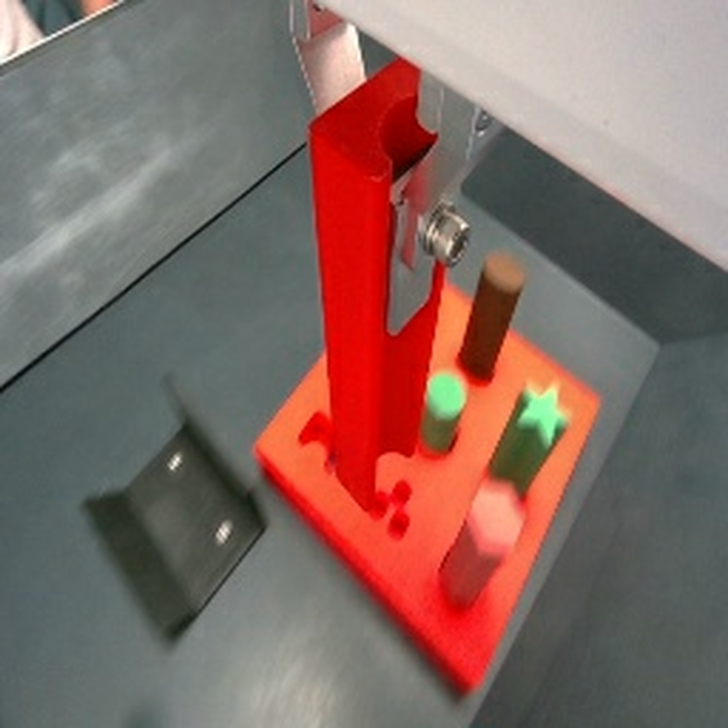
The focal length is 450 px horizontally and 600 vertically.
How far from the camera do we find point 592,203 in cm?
49.5

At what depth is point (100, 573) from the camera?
1.293 ft

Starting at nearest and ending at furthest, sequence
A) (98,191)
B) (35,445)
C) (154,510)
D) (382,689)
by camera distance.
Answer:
1. (382,689)
2. (154,510)
3. (35,445)
4. (98,191)

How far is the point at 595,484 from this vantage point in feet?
1.398

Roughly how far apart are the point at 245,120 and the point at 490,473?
18.57 inches

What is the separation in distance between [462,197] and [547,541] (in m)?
0.355

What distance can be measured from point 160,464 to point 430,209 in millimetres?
382

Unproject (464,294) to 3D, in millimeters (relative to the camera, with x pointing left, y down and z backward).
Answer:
(-131, -63, -532)

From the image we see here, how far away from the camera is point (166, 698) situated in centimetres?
35.4

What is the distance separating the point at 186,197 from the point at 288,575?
1.232ft

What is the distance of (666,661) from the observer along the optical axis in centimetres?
29.0

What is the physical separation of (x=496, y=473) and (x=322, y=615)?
0.173 metres

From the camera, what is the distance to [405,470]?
1.261 ft

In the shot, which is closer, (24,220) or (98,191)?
(24,220)

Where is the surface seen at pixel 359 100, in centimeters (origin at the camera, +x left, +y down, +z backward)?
(-0.1, -5.9, -13.1)

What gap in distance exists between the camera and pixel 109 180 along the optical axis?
0.517 m

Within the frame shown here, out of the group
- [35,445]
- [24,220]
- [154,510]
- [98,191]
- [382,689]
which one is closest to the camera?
[382,689]

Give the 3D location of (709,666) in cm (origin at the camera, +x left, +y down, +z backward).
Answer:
(-22.0, 14.1, -27.4)

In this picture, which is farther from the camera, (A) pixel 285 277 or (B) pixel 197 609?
(A) pixel 285 277

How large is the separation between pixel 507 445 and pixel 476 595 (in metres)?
0.084

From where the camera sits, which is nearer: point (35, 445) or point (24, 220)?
point (35, 445)

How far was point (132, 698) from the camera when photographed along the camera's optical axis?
1.160 ft

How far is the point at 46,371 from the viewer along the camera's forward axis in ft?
1.582
